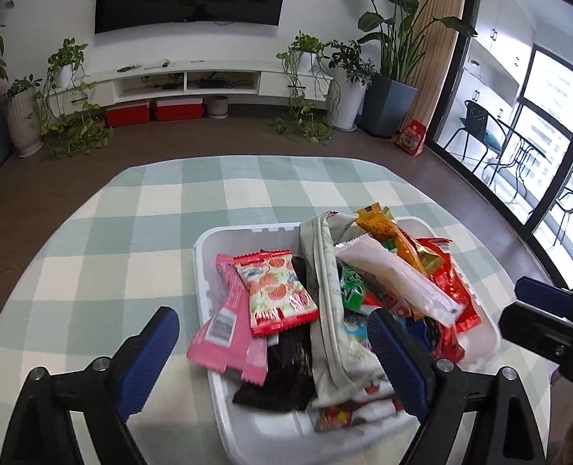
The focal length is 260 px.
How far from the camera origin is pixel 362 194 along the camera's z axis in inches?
14.48

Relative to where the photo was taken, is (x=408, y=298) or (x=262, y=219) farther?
(x=262, y=219)

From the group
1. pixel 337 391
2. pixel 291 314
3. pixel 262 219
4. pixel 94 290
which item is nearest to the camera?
pixel 337 391

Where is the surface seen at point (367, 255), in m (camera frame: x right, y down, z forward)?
(0.062, 0.017, 0.191)

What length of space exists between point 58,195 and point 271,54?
1739 millimetres

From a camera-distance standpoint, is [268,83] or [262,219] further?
[268,83]

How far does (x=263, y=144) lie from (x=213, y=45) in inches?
36.43

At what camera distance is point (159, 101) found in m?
1.457

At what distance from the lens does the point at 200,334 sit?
0.471 feet

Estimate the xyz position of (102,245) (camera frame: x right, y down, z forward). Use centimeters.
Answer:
(-19.0, 1.2, 21.7)

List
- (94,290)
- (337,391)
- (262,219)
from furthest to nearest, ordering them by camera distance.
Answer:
(262,219) → (94,290) → (337,391)

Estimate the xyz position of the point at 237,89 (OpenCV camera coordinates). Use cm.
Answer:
(-32.6, -99.1, 156.2)

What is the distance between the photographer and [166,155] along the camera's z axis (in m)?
1.249

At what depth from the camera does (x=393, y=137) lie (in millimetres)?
2088

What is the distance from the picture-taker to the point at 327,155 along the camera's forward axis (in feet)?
5.072

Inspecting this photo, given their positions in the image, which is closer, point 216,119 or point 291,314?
point 291,314

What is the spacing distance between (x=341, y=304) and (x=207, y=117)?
6.081 feet

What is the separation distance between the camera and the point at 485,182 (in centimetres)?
191.2

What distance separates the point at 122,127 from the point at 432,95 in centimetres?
256.2

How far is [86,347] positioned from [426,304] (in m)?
0.262

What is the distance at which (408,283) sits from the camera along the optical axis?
17.0cm

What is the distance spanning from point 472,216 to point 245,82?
1910 millimetres

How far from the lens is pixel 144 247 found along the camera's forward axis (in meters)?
0.229
